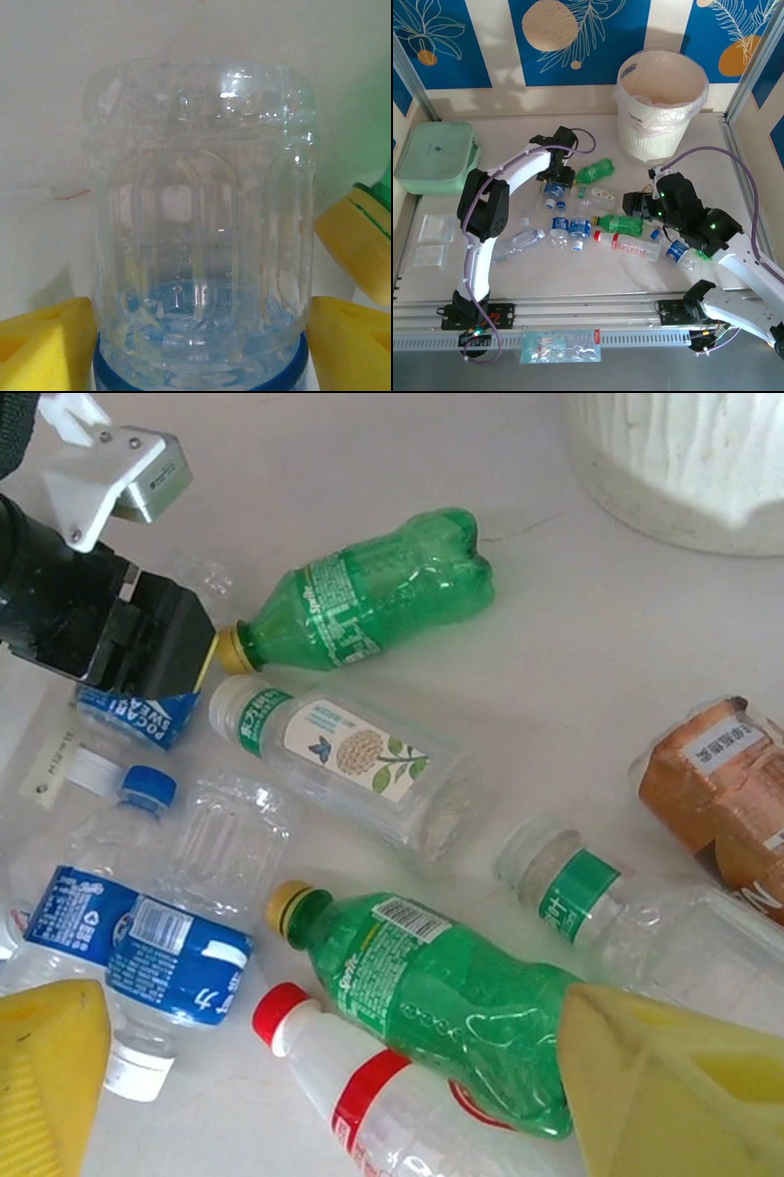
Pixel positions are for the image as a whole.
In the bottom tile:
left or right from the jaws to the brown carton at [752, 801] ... right
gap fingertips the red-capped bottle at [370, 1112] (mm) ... 185
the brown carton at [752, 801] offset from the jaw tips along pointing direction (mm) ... 139
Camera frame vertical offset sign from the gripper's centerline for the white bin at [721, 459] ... up
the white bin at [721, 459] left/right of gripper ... right
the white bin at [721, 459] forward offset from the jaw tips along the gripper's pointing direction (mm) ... 240
